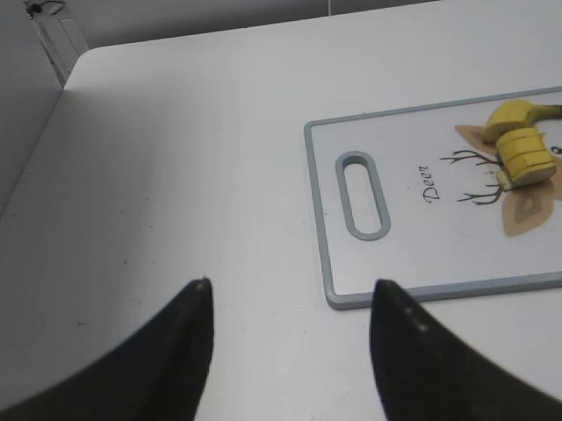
estimated 3D distance, point (281, 92) to point (300, 400) - 36.1 cm.
estimated 3D distance, point (165, 281) to point (122, 278) - 4.1 cm.
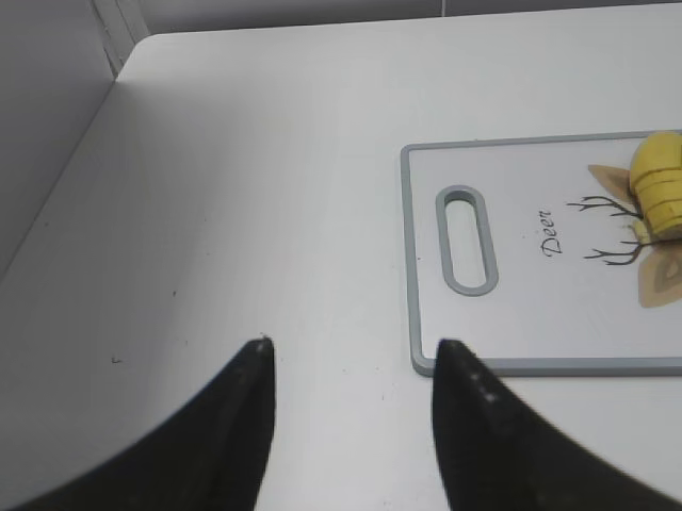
estimated 3D distance, point (99, 26) to point (676, 126) - 62.1 cm.
estimated 3D distance, point (307, 242) to point (383, 22) - 35.3 cm.
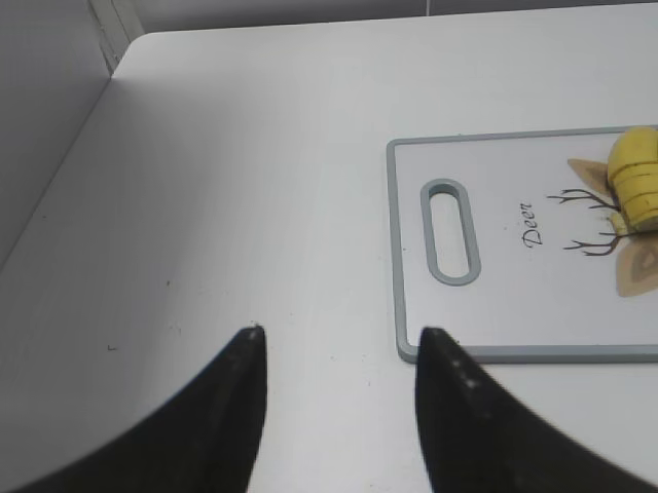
estimated 3D distance, point (335, 441) to point (617, 324) - 20.6 cm.
estimated 3D distance, point (354, 145) to point (332, 167) - 3.7 cm.
